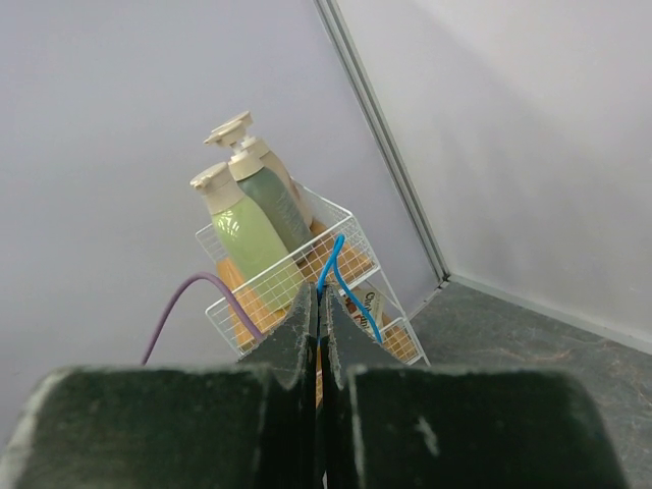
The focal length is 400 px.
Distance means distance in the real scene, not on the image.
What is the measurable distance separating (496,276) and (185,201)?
0.697 meters

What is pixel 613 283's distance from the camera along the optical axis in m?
0.668

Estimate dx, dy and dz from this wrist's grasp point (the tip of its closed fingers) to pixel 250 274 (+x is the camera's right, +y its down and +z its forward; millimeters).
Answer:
(-84, 16, 317)

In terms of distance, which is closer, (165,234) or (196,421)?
(196,421)

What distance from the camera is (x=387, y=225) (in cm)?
99.1

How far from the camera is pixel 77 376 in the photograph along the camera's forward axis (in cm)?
3.4

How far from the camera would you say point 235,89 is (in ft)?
2.469

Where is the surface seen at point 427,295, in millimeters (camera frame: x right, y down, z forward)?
(273, 135, 1055)

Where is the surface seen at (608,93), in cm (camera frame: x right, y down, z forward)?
(36.0, -19.2, 49.9)

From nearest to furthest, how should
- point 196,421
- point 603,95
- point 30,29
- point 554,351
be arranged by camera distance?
1. point 196,421
2. point 603,95
3. point 30,29
4. point 554,351

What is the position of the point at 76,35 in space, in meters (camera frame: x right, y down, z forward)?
(-0.389, -0.330, 0.619)

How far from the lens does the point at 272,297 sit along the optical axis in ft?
1.537

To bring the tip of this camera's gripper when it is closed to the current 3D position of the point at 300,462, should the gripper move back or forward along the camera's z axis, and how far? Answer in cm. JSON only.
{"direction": "back", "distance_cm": 8.2}

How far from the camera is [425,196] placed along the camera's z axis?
957mm

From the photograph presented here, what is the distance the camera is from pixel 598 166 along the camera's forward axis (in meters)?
0.566

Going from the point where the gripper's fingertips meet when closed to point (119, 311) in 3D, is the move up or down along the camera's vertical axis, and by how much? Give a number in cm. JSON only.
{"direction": "down", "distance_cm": 10.2}

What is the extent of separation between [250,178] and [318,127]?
0.382 meters

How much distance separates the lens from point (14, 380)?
0.654 metres

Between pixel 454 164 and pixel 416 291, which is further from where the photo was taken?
pixel 416 291

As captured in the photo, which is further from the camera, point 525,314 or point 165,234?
point 525,314

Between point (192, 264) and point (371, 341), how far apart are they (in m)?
0.727

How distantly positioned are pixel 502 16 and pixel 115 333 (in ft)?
2.653

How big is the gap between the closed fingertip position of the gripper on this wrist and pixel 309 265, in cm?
34.8

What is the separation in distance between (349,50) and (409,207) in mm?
391

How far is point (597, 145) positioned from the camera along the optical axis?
0.549 m

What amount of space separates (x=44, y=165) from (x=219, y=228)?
1.270ft

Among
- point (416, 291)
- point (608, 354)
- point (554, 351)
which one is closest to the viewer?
point (608, 354)
